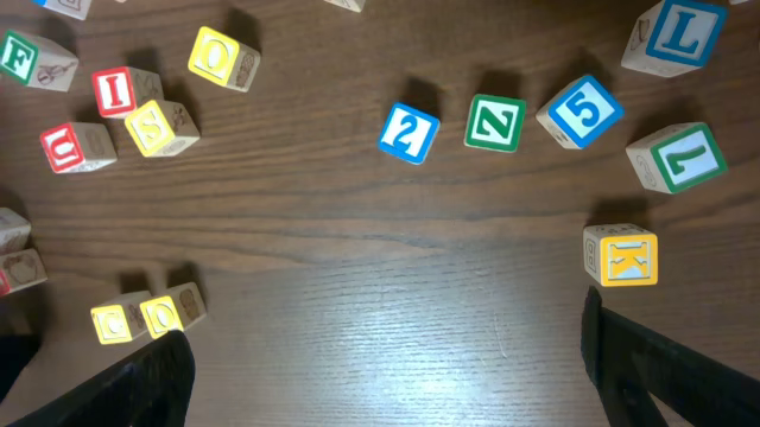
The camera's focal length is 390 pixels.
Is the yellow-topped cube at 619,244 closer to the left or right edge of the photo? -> Right.
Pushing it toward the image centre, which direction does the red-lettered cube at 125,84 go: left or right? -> Right.
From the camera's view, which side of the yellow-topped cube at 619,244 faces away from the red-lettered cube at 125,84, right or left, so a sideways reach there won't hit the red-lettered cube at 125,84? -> Right.
